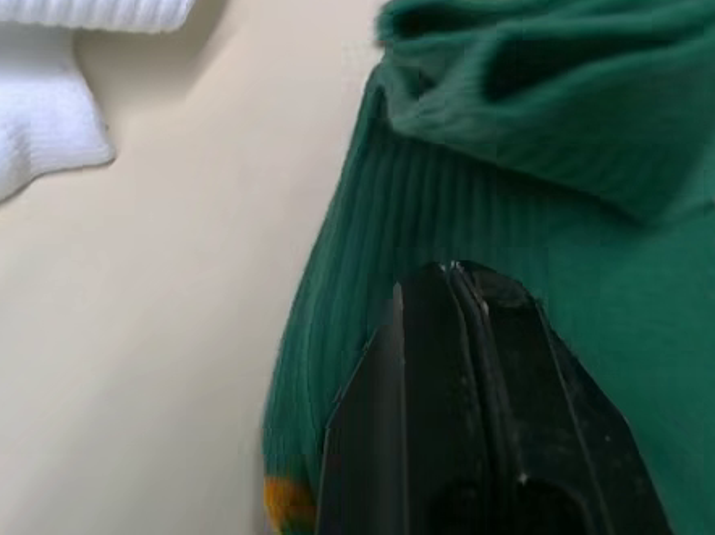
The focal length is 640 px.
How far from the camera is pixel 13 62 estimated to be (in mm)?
135

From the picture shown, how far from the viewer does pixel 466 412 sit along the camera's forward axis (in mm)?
62

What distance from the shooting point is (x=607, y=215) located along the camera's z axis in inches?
4.32

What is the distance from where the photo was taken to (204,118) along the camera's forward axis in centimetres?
15.4

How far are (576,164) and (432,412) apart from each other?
0.163ft

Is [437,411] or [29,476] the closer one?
[437,411]

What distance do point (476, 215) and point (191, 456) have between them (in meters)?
0.062

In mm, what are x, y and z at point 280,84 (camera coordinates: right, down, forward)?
(-19, -46, 160)

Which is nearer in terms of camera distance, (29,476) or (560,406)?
(560,406)

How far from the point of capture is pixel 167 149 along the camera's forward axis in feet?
0.486

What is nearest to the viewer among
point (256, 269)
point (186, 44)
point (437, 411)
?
point (437, 411)

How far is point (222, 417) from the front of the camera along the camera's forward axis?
0.112 metres

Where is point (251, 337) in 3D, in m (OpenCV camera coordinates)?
(-0.019, 0.013, 0.119)

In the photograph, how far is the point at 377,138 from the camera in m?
0.117

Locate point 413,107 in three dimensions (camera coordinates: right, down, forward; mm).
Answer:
(7, -20, 78)

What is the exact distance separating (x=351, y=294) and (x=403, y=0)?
50 millimetres

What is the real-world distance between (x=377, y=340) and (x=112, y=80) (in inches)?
4.73

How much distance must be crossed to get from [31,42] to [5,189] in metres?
0.032

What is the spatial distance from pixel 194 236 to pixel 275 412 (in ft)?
0.149

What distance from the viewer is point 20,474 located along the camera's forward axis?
4.37 inches

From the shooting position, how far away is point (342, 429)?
0.225 feet

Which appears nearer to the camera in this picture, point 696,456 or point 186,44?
point 696,456

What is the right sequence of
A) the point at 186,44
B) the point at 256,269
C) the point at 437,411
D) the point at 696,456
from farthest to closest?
the point at 186,44 > the point at 256,269 > the point at 696,456 > the point at 437,411
